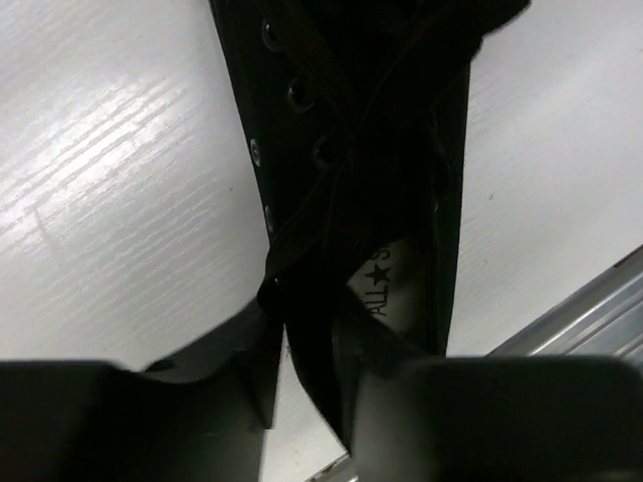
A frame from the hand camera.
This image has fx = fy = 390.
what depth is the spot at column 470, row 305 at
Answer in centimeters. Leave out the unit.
20.0

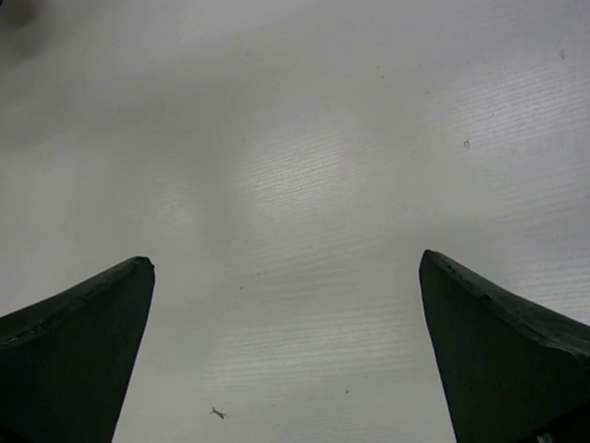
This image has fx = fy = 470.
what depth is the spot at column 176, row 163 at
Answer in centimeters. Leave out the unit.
38.7

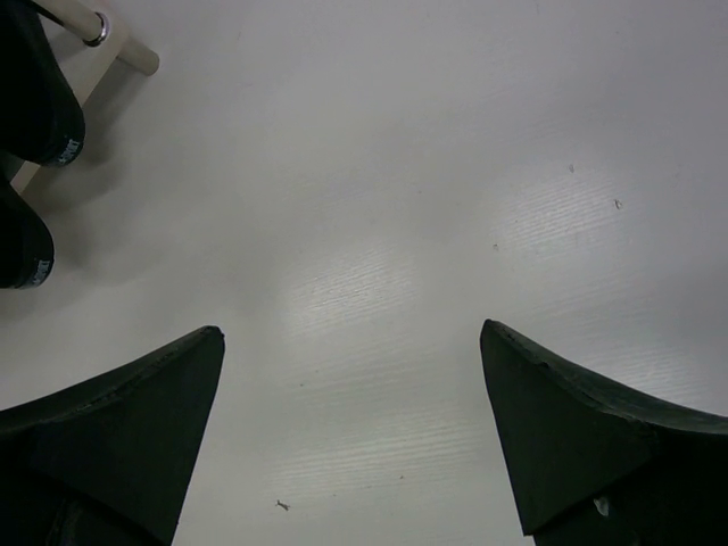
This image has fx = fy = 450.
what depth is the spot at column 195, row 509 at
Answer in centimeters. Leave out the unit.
42.3

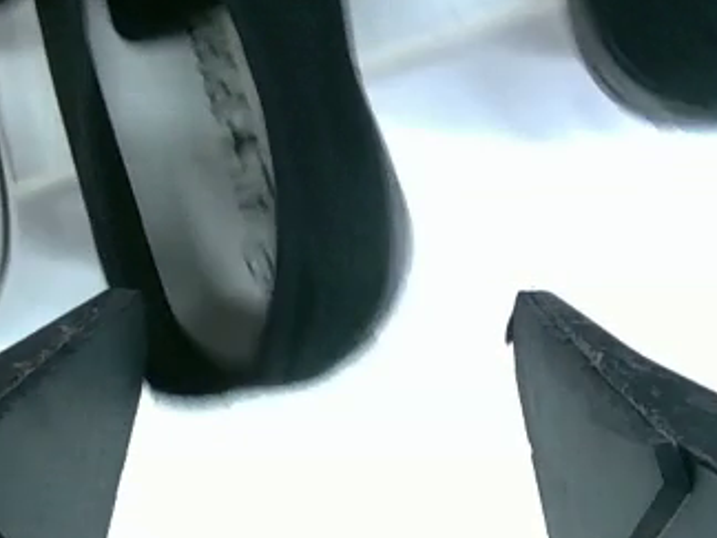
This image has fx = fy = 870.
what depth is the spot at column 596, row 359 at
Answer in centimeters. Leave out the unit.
12.1

